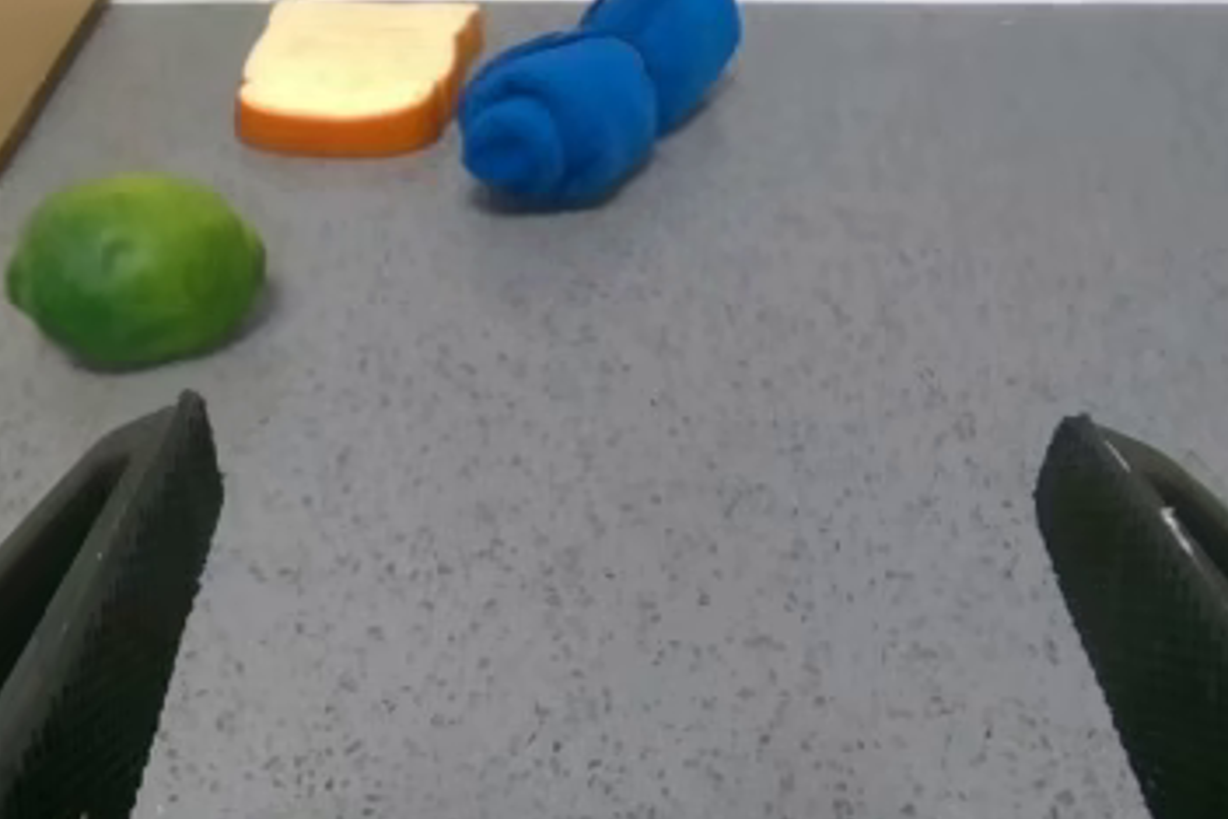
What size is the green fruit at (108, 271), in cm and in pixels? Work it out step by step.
Physical span ≈ 7.8 cm
Edge pixels: (8, 271), (260, 271)
Span in pixels = 260 - 8 = 252 px
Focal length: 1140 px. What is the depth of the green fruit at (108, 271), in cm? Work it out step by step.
Depth = focal length · physical span / span in pixels = 1140 · 7.8 / 252 = 35.3 cm
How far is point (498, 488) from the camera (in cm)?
33.1
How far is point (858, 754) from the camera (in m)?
0.265
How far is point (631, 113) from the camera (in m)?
0.426
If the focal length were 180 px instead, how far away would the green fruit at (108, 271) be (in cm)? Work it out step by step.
Depth = focal length · physical span / span in pixels = 180 · 7.8 / 252 = 5.6 cm
